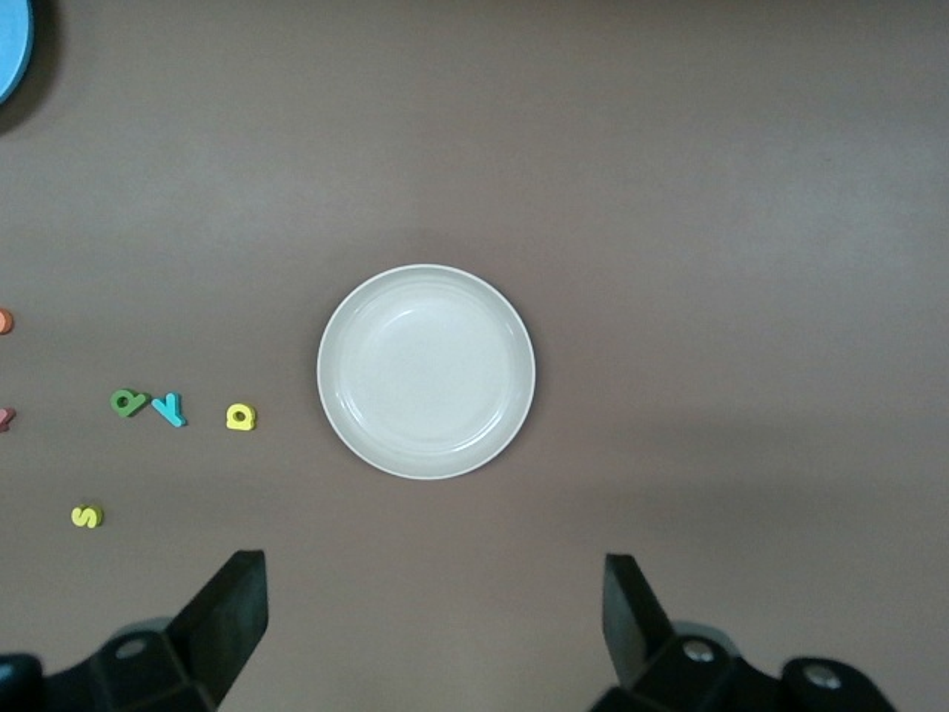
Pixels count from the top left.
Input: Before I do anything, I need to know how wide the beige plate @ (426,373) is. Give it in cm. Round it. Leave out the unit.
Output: 20
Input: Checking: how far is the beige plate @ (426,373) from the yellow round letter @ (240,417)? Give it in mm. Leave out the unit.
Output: 186
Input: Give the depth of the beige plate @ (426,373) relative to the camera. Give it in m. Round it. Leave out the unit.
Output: 0.54
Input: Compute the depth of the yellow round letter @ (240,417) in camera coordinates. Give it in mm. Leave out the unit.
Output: 552
